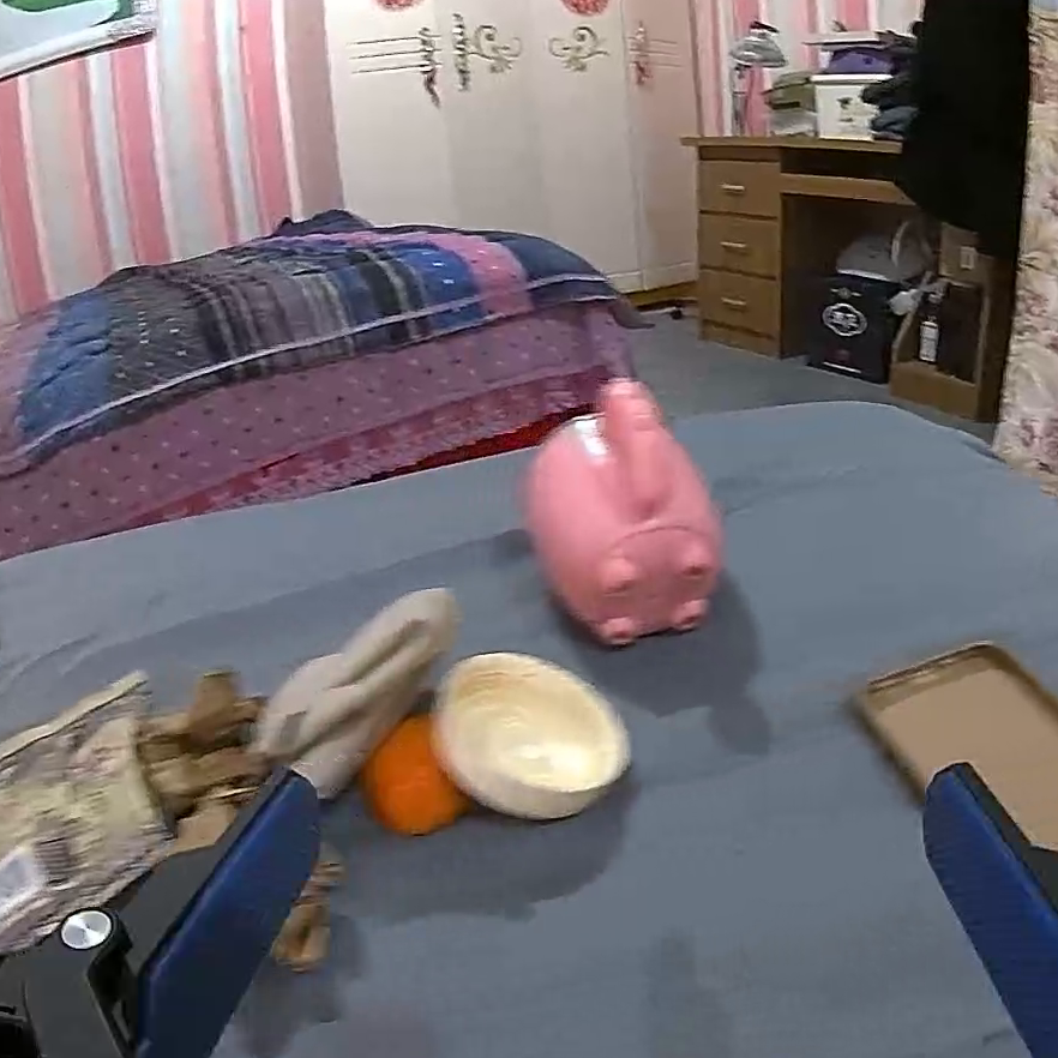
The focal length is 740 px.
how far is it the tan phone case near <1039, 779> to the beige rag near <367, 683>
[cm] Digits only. 21.9
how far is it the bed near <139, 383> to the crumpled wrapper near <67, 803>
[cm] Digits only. 91.5
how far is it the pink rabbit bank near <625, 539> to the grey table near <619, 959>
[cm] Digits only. 14.6
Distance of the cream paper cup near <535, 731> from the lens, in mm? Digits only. 228
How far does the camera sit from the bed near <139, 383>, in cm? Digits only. 87.5
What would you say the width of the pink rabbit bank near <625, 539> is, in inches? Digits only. 2.9
